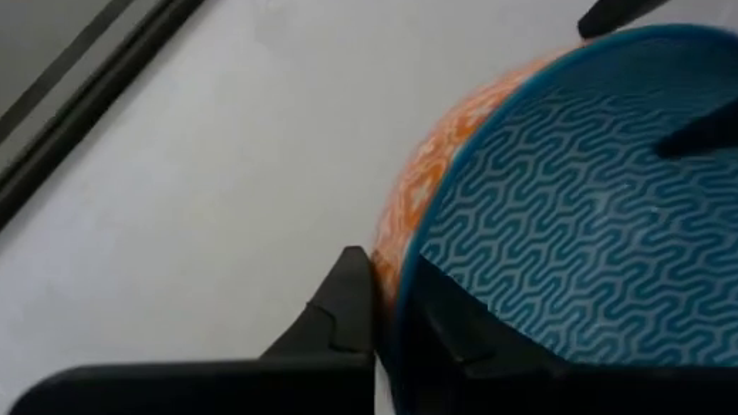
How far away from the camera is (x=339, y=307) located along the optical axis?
0.249 ft

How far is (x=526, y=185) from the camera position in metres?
0.123

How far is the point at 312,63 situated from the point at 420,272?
304 millimetres

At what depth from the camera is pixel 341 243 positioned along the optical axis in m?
0.311

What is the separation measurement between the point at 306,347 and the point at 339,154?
27.8 centimetres

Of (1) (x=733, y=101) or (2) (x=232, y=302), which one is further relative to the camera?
(2) (x=232, y=302)

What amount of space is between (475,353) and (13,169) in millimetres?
406

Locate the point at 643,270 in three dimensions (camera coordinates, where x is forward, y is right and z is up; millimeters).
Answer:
(133, 78, -18)

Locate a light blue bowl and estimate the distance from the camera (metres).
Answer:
(579, 221), 0.131 metres

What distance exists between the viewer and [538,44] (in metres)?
0.357

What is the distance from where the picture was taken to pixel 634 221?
5.17 inches

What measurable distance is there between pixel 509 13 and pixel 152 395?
39.6cm

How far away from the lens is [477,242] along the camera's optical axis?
0.122 meters

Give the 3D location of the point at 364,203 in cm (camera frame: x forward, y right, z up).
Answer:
(32.0, -0.3, 0.3)

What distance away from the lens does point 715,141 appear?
0.121 meters

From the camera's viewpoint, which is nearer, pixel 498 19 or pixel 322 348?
pixel 322 348

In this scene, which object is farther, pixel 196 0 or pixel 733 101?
pixel 196 0

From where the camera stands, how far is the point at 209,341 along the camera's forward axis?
0.295m

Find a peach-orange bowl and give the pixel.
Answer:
[444,169]
